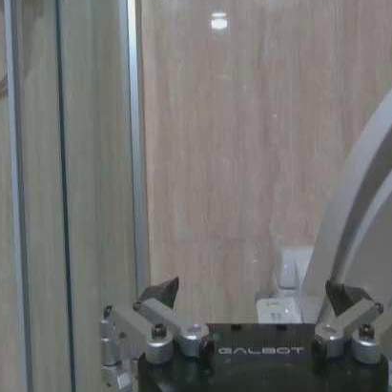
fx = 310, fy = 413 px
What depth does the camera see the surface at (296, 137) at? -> 894 mm
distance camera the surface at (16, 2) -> 520 mm
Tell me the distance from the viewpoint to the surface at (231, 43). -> 913 mm
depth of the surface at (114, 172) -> 830 mm
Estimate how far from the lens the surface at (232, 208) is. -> 905 mm
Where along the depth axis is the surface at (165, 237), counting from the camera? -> 921 mm
